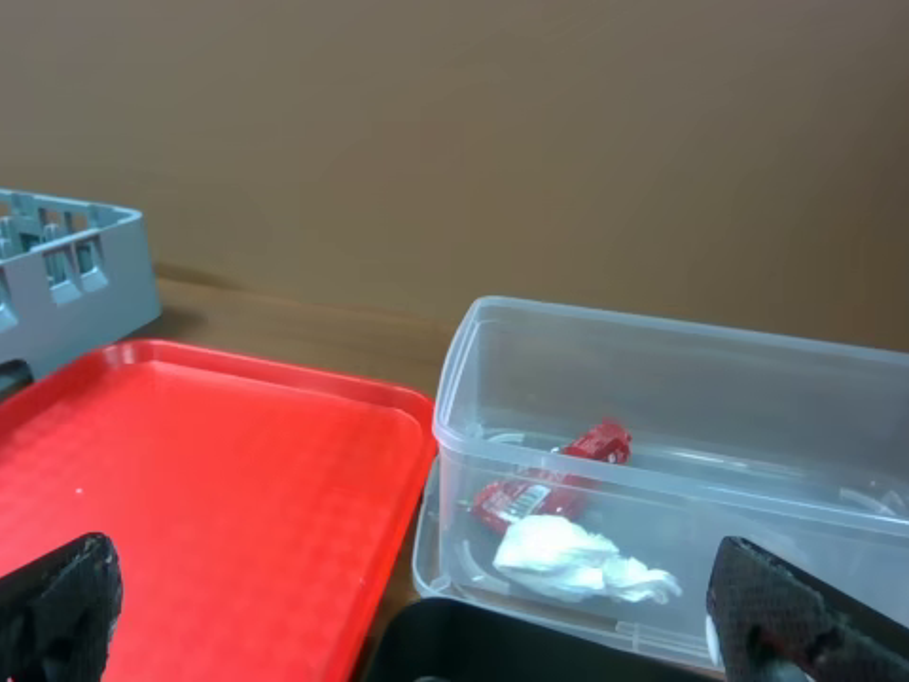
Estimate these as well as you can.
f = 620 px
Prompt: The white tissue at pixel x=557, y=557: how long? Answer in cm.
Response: About 7.2 cm.

